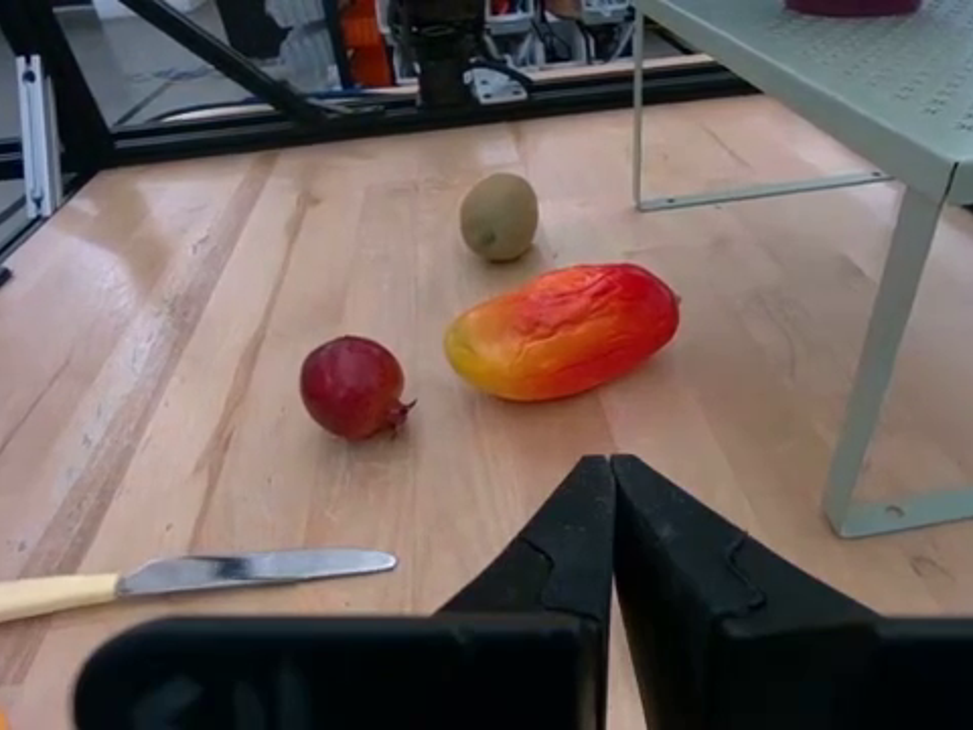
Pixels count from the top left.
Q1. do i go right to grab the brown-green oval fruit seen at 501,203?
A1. nope

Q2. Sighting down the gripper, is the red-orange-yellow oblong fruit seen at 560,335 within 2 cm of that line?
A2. nope

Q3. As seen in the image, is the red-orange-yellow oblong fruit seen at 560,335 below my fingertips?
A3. nope

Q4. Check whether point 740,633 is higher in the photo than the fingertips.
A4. nope

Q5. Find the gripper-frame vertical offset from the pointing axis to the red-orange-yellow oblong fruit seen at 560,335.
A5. down 4.1 cm

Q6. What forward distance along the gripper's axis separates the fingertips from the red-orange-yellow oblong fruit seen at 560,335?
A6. 20.3 cm

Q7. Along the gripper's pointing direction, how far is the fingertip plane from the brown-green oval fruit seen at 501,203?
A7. 34.7 cm

